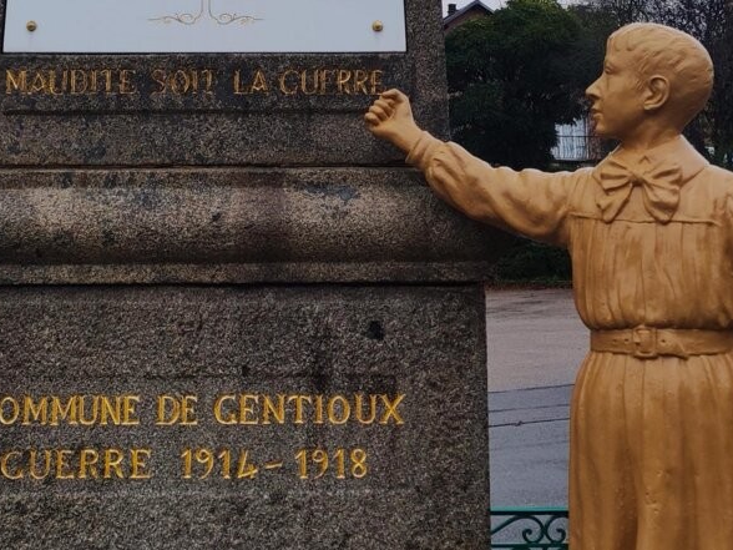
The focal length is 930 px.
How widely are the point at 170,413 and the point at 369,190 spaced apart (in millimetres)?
991

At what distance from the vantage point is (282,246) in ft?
9.94

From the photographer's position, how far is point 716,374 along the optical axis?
2.65 metres

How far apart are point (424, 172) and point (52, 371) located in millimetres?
1386

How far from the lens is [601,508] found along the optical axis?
2724 millimetres

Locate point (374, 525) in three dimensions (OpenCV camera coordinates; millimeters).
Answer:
(27, 824, 3053)

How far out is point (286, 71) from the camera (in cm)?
328

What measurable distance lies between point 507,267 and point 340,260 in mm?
26593

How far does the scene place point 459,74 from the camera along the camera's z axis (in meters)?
32.9

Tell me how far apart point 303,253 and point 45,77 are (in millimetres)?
1124

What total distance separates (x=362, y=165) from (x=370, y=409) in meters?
0.84

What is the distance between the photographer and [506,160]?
32.2 meters

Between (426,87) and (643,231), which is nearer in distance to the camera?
(643,231)

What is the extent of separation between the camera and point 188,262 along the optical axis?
3066mm

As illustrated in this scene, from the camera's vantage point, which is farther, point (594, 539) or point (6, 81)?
point (6, 81)

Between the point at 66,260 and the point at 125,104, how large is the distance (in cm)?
59

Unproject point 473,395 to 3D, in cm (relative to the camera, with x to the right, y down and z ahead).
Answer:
(36, 40, 309)

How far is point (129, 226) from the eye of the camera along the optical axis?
9.92ft

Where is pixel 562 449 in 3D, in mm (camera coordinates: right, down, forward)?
(1758, 1562, 8291)

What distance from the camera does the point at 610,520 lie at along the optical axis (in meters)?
2.71
